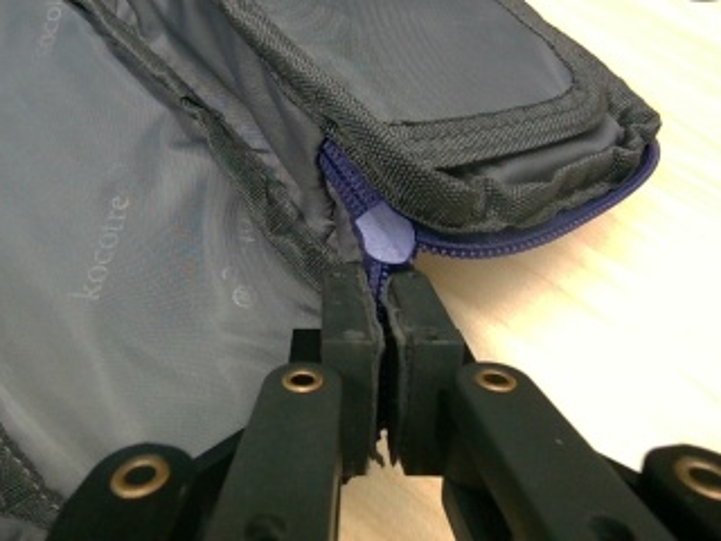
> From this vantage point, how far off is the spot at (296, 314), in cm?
Approximately 12.4 cm.
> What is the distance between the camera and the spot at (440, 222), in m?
Approximately 0.096 m.
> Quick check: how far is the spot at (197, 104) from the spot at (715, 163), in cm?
Approximately 17.3 cm.
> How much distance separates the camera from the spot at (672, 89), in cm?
Approximately 18.1 cm.
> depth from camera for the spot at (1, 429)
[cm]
Approximately 10.7 cm.
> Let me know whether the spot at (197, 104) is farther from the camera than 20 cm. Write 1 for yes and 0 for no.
0
